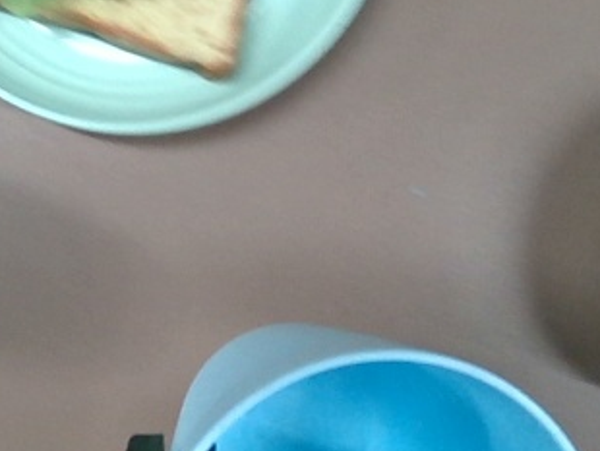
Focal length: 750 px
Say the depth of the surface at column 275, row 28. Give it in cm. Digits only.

29.9

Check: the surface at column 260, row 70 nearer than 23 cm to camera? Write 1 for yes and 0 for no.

0

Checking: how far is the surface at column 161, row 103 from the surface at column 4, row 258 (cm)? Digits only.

9.3

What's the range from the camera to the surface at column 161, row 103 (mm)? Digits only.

292

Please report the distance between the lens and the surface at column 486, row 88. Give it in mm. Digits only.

322

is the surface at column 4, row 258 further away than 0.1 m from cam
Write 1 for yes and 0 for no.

1

